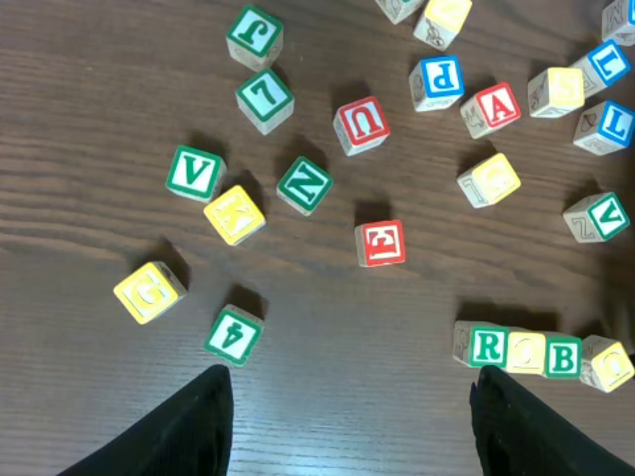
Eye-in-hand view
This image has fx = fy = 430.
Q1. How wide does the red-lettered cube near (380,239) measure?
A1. About 3.3 centimeters

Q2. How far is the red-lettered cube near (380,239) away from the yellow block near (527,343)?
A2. About 13.5 centimeters

